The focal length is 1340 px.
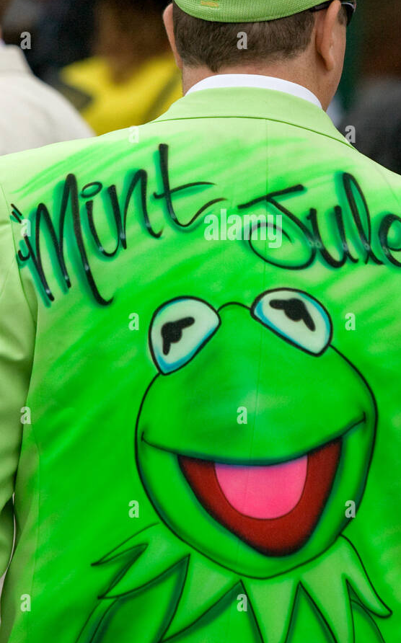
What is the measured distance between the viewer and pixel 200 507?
180 cm

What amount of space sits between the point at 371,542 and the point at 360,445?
13cm

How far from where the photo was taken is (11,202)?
183 cm

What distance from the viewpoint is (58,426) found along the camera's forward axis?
5.92 feet

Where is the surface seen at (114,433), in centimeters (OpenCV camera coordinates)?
(-11, 15, 180)

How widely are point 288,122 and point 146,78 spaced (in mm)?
3007

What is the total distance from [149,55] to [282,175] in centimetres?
306

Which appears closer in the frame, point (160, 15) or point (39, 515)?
point (39, 515)

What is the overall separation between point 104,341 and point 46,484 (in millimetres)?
209

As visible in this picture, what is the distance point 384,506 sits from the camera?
1825 millimetres

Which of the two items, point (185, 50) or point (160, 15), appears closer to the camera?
point (185, 50)

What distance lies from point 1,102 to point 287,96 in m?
1.33

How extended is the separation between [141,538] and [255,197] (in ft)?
1.58

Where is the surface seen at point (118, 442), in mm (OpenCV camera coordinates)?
(-109, 162, 1799)

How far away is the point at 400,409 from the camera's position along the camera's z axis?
1.80m

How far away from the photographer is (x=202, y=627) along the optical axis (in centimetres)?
181

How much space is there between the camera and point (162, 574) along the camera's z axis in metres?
1.81

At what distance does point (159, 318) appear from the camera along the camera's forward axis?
1790 millimetres

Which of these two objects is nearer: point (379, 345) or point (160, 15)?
point (379, 345)

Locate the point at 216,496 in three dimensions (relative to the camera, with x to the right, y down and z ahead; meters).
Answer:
(0.02, 0.23, 1.79)

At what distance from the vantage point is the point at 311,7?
1.85 meters
